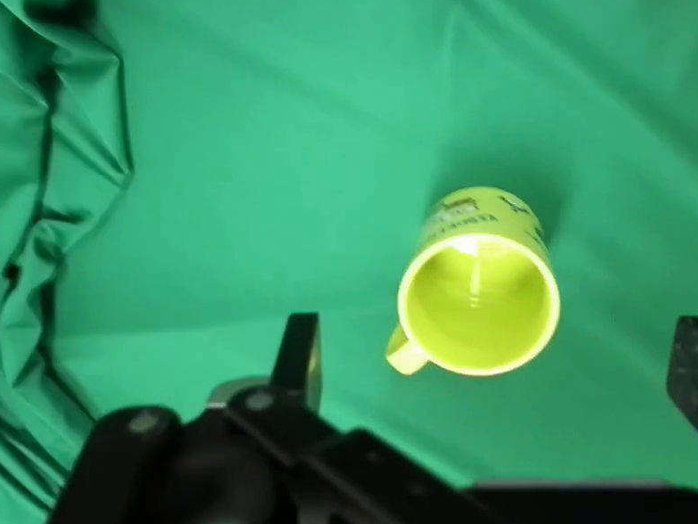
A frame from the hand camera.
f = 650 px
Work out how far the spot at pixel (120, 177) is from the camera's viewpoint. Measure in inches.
18.1 inches from the camera.
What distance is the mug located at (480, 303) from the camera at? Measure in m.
0.426 meters or so.
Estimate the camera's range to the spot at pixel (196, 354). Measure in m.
About 0.515 meters.
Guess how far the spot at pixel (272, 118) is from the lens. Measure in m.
Looks like 0.427 meters.
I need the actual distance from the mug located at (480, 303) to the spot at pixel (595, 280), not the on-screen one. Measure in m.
My estimate is 0.080 meters.
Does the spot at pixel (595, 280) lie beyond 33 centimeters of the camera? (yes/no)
yes
